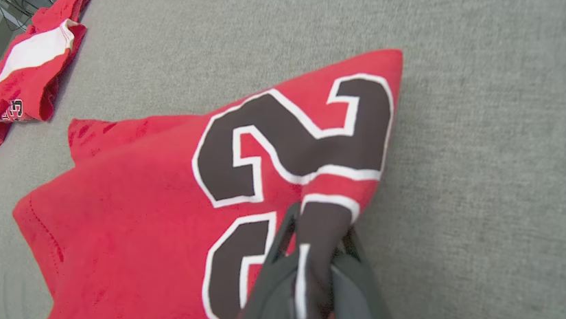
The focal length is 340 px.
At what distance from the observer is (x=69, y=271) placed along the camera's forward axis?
181 millimetres

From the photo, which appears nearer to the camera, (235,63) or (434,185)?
(434,185)

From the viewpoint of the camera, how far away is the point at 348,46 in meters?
0.153

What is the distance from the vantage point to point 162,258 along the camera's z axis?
15.3 centimetres

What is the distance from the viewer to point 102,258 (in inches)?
6.79

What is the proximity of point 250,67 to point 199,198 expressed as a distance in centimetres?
8.1

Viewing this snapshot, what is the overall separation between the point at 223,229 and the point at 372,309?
83 millimetres

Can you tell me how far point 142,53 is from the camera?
0.265 m

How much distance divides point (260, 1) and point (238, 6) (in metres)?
0.018

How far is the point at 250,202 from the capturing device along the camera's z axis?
0.408 feet

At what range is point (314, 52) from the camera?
16.4 cm

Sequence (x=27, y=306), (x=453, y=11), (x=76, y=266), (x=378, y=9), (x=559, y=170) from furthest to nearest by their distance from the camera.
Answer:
(x=27, y=306), (x=76, y=266), (x=378, y=9), (x=453, y=11), (x=559, y=170)

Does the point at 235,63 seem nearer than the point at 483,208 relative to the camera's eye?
No

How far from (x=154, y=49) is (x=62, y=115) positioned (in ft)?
0.410

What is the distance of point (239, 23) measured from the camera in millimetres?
208

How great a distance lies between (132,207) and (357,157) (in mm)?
119

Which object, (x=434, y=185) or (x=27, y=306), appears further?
(x=27, y=306)

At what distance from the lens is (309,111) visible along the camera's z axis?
0.109 m

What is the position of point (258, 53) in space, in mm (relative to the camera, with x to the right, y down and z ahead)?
(-13, -57, 187)

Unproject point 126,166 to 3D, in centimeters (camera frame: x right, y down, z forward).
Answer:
(-7.1, 0.3, 16.0)

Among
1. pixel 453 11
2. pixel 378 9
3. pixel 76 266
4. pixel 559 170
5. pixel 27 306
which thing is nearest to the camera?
pixel 559 170

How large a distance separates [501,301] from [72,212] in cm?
19.9

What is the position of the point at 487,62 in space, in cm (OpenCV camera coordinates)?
(7.2, -3.4, 11.5)
